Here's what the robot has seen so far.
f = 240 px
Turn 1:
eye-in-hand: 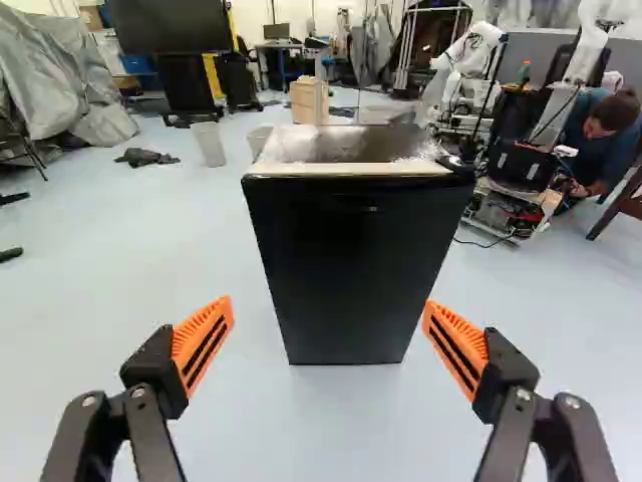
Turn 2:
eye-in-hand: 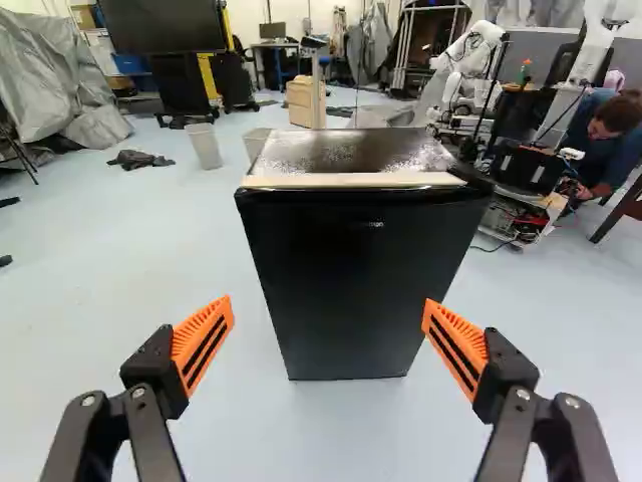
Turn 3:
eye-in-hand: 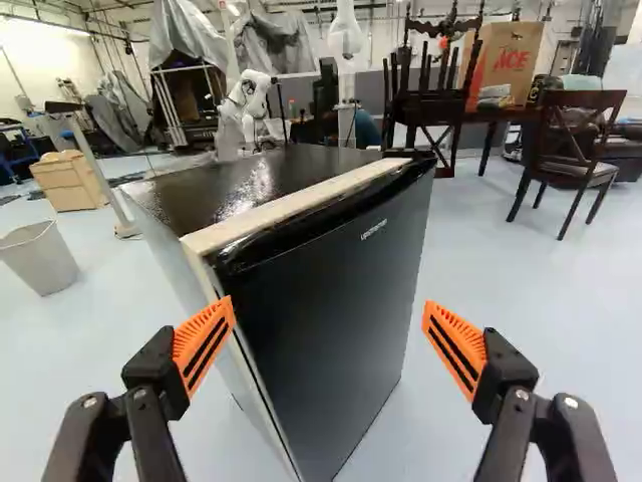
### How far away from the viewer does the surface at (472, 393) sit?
about 0.12 m

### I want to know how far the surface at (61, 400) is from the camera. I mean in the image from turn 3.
about 0.93 m

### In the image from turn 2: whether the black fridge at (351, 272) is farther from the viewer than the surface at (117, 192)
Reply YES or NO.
NO

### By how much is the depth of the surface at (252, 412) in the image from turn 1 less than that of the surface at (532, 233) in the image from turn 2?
0.58 m

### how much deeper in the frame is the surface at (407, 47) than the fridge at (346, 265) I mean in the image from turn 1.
about 4.07 m

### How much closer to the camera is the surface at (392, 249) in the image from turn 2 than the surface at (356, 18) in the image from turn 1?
6.54 m

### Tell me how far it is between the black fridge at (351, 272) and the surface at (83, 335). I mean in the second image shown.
about 1.37 m

